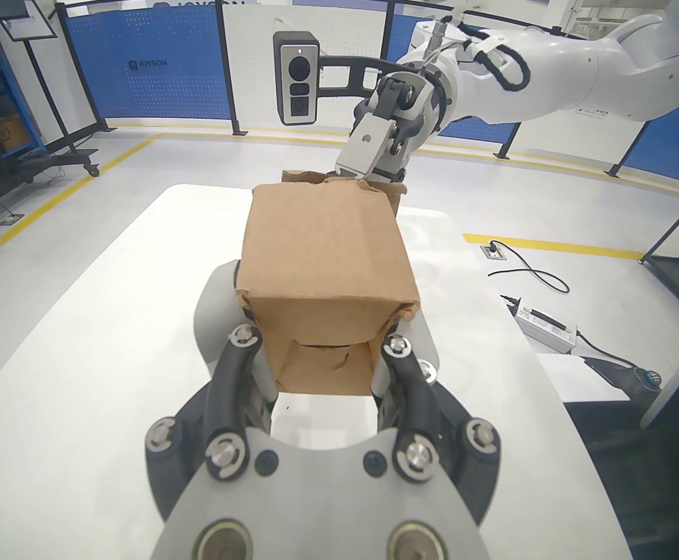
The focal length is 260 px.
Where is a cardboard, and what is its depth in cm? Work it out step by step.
Pixel: (324, 280)
Edge pixels: (237, 279), (416, 287)
Apparent size = √((416 - 237)² + (287 - 279)²) = 179 px
Actual size ≈ 6.7 cm
Distance = focal length · actual size / apparent size = 260 · 6.7 / 179 = 9.7 cm
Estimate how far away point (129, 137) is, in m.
2.511
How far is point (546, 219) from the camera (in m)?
1.792
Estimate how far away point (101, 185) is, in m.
1.763
